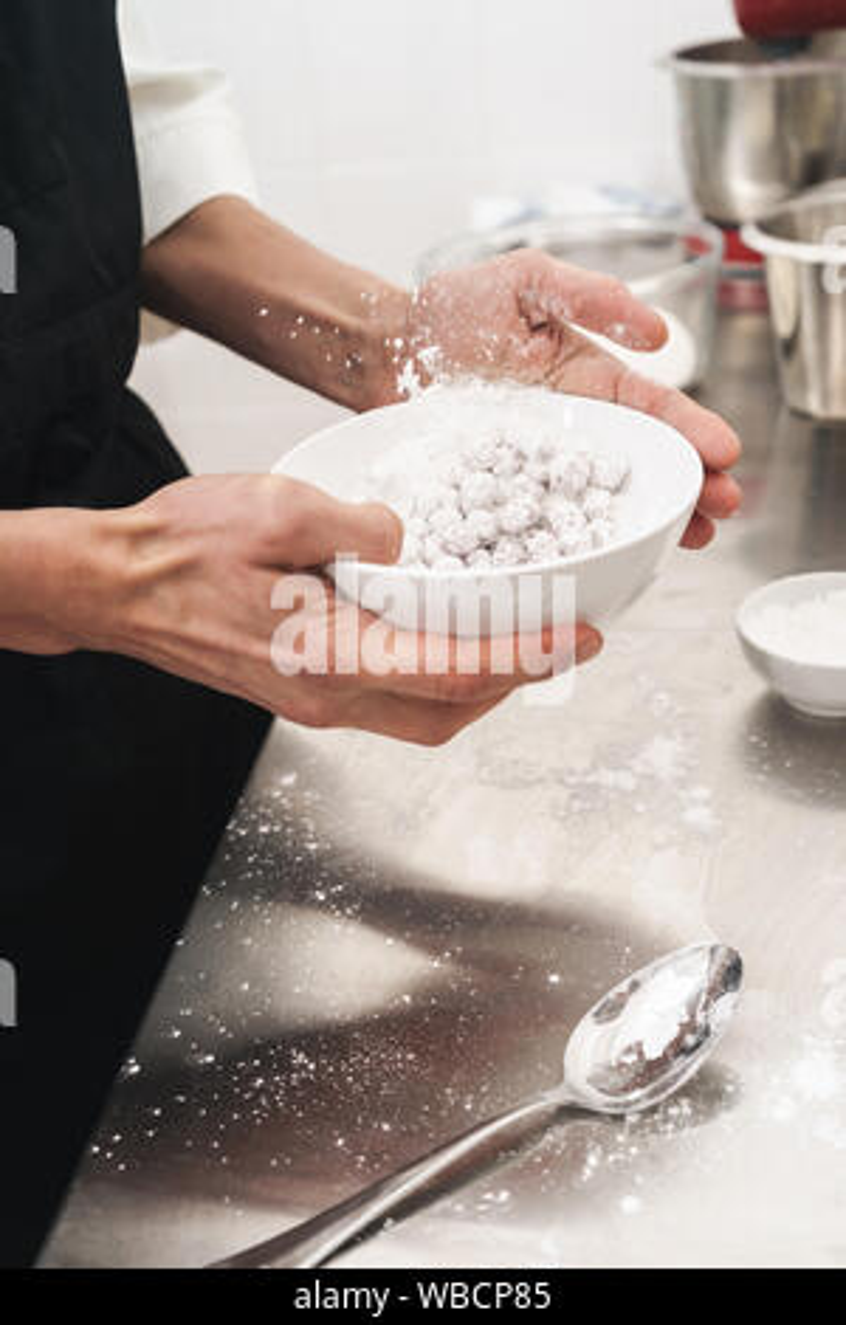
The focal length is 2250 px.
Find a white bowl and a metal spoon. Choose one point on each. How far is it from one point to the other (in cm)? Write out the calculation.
White bowl: pixel (511, 584), depth ≈ 78.5 cm
Metal spoon: pixel (593, 1081), depth ≈ 75.0 cm
Offset in the image plane ≈ 16.9 cm
Depth offset = 78.5 - 75.0 = 3.5 cm
Straight-line distance = √(offset in the image plane² + depth offset²) = √(16.9² + 3.5²) = 17.3 cm
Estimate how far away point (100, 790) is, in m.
1.00
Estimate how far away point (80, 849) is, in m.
1.00
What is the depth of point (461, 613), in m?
0.79
